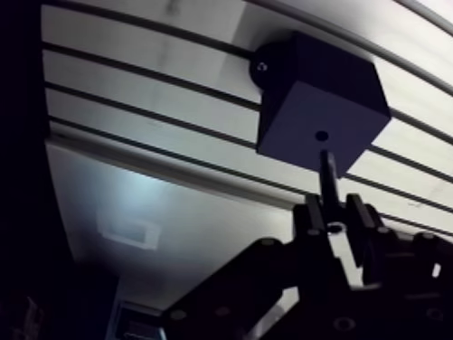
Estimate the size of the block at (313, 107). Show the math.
Physical size ~ 10.0 cm
Endpoints: (290, 163), (338, 48)
Size in the image = sqrt((338 - 290)**2 + (163 - 48)**2) = 125 px
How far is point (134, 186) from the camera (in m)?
0.40
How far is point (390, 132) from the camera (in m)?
0.33
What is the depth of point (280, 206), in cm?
42.5
